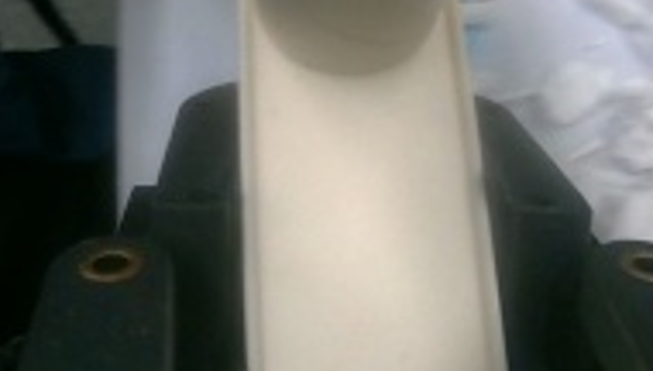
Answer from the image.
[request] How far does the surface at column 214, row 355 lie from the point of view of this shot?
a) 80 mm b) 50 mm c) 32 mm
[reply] a
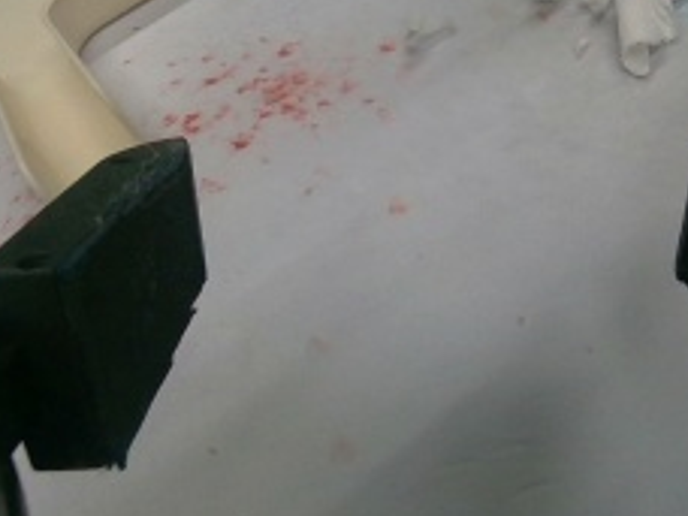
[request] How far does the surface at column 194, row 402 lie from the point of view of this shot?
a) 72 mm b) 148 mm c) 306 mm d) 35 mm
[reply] b
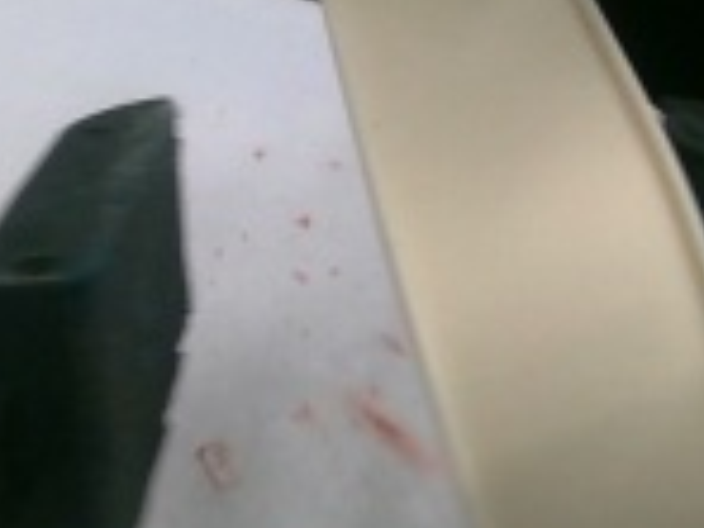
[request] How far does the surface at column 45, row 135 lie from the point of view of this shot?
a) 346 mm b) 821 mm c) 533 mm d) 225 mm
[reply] a
